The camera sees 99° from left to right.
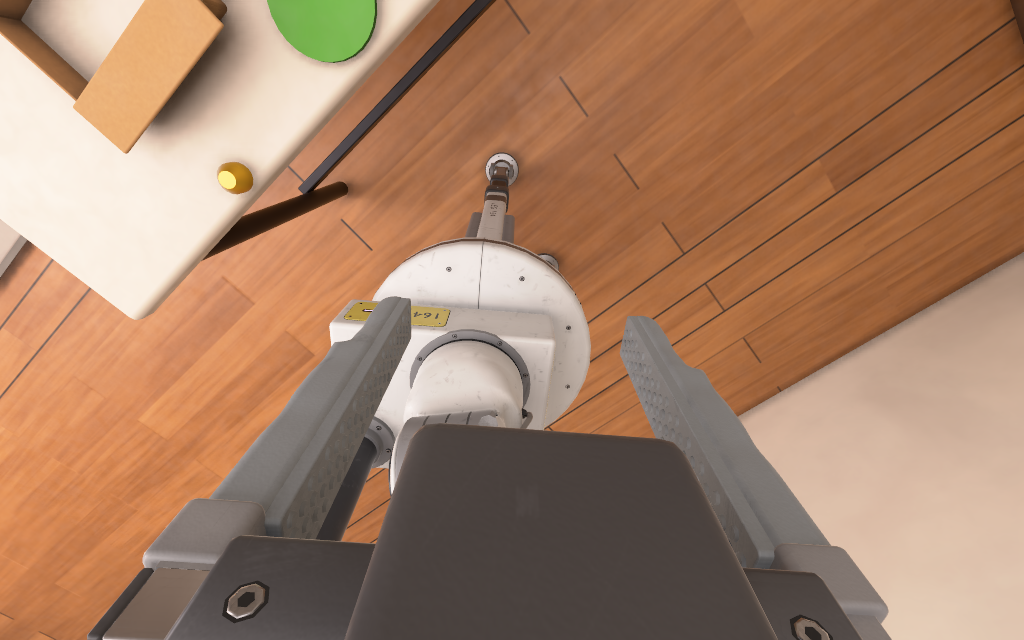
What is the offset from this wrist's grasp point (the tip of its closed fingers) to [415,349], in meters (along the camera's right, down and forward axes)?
(-0.118, 0.033, 0.359)

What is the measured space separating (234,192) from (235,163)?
0.108 feet

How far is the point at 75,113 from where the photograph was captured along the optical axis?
501mm

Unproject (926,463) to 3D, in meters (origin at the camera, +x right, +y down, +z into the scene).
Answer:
(1.089, 0.377, 1.157)

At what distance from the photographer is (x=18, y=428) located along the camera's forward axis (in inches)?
67.97

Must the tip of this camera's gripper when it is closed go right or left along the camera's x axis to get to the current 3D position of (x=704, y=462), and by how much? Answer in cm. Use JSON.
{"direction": "right", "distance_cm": 4.0}

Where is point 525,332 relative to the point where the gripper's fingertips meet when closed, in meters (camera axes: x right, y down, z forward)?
(0.014, 0.013, 0.367)

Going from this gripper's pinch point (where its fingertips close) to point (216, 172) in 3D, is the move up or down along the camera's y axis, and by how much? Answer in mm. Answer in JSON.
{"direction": "up", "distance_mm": 179}

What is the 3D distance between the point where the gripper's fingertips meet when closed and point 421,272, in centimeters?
44.3

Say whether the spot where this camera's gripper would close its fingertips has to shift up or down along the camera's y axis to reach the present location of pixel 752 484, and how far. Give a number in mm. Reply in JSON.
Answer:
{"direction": "down", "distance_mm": 31}

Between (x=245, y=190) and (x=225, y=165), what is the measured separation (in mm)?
32

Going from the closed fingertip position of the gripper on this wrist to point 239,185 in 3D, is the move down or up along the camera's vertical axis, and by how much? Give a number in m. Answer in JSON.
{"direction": "up", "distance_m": 0.160}

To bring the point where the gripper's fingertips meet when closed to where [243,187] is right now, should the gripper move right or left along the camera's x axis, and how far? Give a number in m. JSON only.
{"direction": "left", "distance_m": 0.319}

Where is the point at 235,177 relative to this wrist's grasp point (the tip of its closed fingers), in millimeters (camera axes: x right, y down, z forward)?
(-321, -167, 340)

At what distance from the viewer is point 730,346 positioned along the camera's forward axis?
1.541 metres

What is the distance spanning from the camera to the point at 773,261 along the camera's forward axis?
141.1 cm

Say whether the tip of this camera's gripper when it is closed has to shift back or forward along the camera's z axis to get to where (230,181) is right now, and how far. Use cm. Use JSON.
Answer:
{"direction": "forward", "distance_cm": 34.1}

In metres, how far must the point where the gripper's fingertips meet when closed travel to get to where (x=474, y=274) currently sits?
0.422

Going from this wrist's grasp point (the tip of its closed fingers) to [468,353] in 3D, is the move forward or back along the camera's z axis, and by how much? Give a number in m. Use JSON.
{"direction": "forward", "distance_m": 0.321}

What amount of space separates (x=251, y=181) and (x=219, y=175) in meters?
0.032
